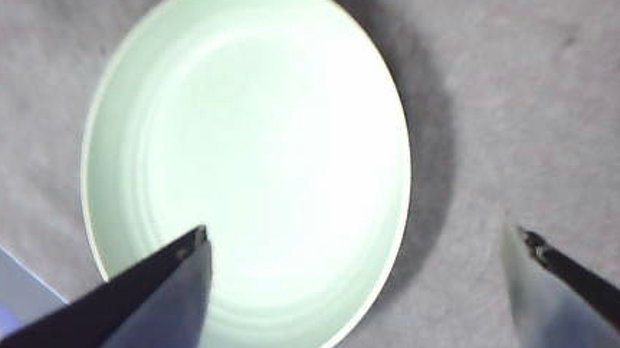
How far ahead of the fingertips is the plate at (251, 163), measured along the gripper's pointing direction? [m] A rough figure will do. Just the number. 0.20
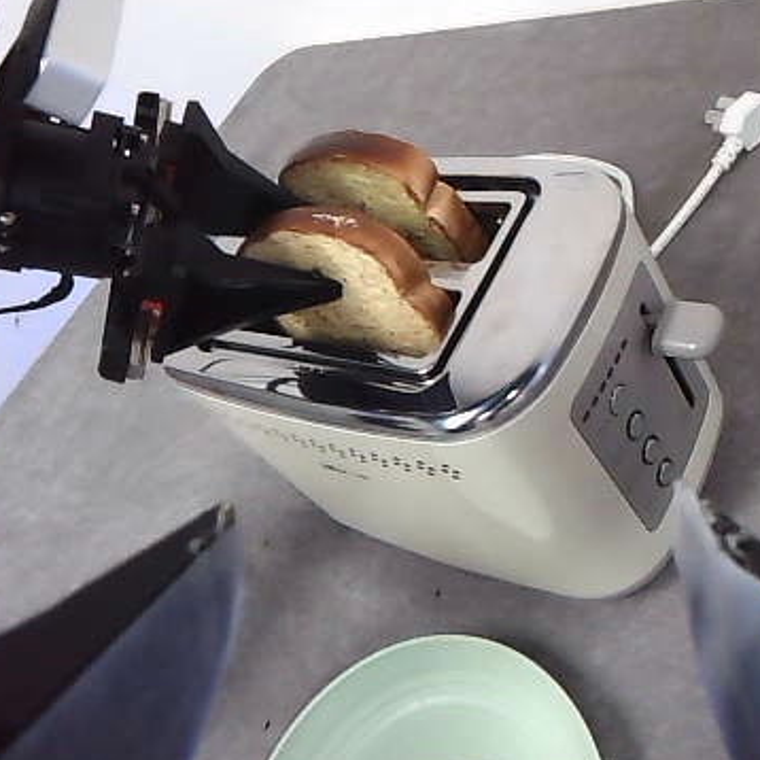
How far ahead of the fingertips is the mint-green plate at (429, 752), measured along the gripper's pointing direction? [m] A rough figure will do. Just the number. 0.27
